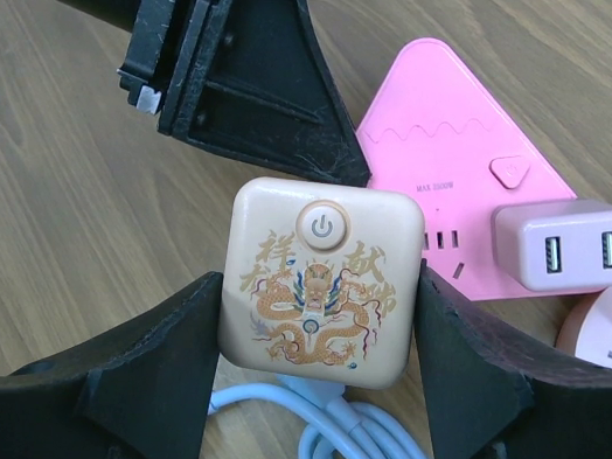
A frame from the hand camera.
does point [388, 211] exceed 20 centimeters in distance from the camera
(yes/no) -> No.
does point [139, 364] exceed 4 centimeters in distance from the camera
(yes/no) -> Yes.
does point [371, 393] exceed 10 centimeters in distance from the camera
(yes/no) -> Yes.
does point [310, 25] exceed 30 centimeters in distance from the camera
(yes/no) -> No.
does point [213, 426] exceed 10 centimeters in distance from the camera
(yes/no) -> Yes.
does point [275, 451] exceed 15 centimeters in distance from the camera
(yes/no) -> Yes.
